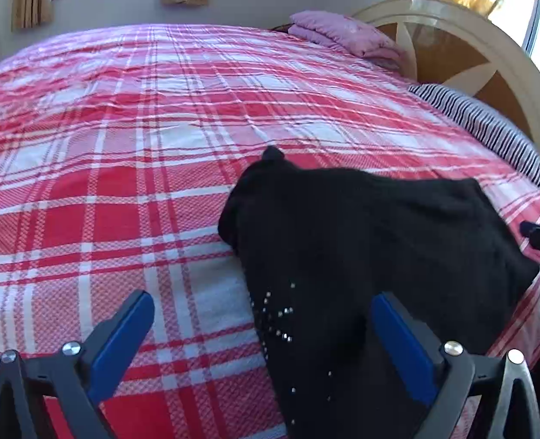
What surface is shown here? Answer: a bed with a red and white plaid cover
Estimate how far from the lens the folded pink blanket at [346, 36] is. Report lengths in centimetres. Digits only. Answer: 96.2
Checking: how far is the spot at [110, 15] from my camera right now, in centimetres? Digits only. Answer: 125.3
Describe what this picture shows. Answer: A black piece of clothing or cloth with white specks lies on a bed with a red and white plaid cover, with blue-padded gripper fingers at the bottom, and a pink bundle, a striped cushion and a curved headboard in the background.
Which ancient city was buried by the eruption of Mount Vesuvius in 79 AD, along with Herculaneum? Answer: Pompeii
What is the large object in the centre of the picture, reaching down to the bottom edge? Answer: a black piece of fabric or clothing
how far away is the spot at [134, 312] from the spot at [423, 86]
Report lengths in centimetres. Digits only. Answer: 105.7
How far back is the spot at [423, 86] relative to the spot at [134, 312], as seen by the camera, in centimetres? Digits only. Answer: 67.0
